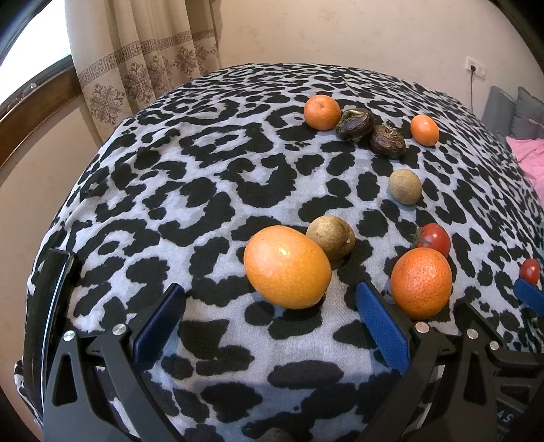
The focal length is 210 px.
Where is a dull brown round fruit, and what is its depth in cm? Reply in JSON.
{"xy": [330, 237], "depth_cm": 10.8}
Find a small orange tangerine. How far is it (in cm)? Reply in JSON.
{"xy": [321, 112], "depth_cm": 18.3}
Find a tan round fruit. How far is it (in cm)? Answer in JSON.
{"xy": [405, 186], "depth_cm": 12.9}
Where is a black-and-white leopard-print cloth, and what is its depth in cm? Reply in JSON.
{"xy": [211, 163], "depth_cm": 17.9}
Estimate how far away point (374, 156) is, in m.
0.174
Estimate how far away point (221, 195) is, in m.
0.154
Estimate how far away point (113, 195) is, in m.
0.162
